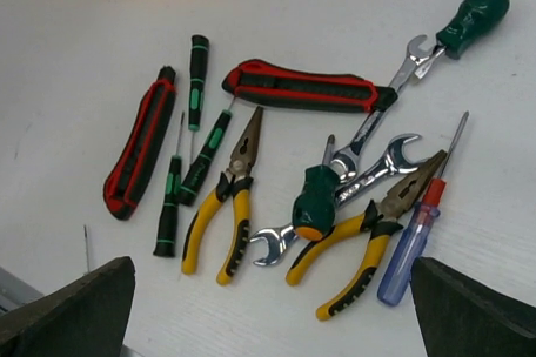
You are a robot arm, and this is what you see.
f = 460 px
Q1. distance left right from fingers to the blue-handled screwdriver? Report lengths in cm.
A1. Right 10.5 centimetres

Q2. to reach the silver wrench at 392,164 do the jaws go right?
A2. Yes

Q3. Is the silver wrench at 392,164 beyond where the jaws end up after a 10 centimetres advance along their pointing direction?
A3. Yes

Q4. Tool tip moves 6 centimetres along its heading. Still short of the blue-handled screwdriver afterwards?
A4. Yes

